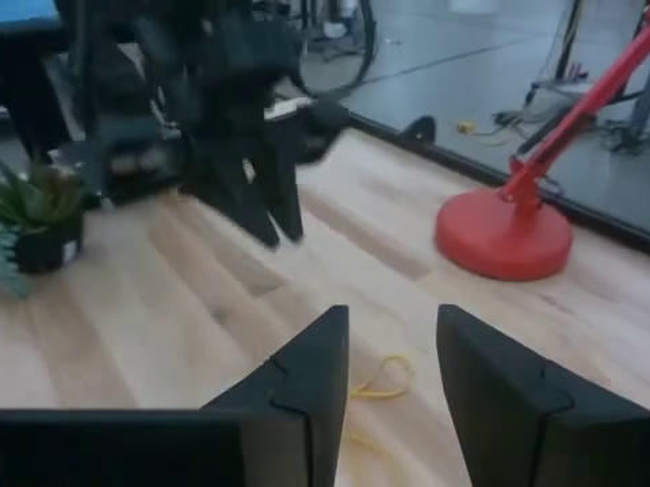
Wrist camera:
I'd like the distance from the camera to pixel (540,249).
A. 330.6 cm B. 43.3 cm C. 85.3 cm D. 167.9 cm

B.

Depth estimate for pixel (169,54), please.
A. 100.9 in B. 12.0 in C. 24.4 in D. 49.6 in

B.

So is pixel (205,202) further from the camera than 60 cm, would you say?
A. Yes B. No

B.

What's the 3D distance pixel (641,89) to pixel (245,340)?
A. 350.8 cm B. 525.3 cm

A.

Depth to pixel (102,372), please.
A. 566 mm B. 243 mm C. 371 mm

C.

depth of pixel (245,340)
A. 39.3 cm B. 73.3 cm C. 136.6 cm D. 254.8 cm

A.

